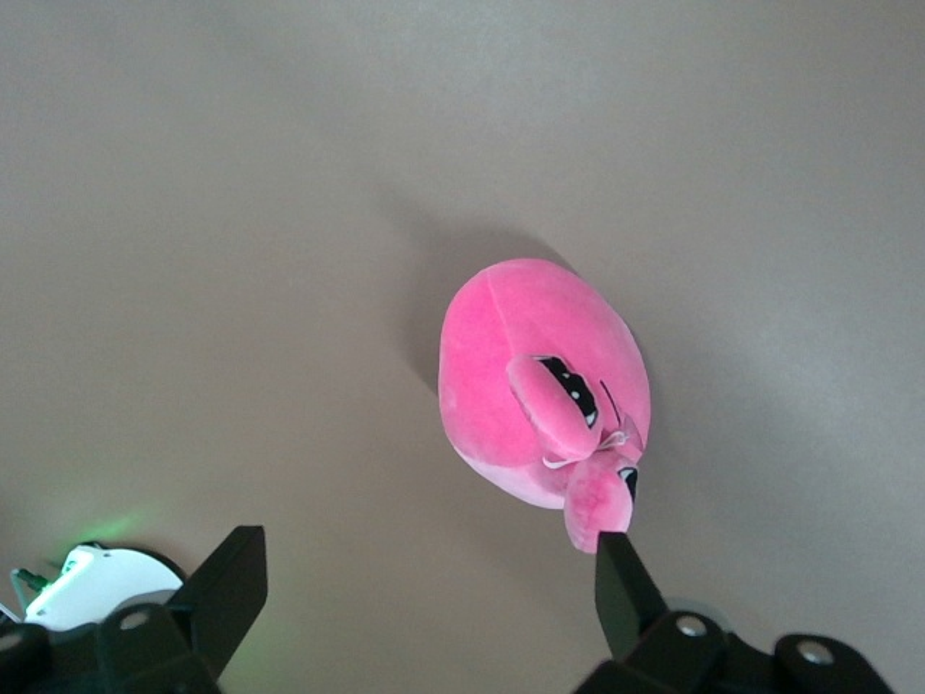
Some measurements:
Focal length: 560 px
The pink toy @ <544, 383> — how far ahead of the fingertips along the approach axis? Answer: 12.0 cm forward.
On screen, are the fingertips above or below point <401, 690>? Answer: The fingertips appear above point <401, 690> in the picture.
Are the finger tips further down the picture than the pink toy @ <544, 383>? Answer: Yes.
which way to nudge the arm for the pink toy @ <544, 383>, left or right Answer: Should be right.
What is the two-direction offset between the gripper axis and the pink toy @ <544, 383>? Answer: It's 4.9 cm right and 3.7 cm up.
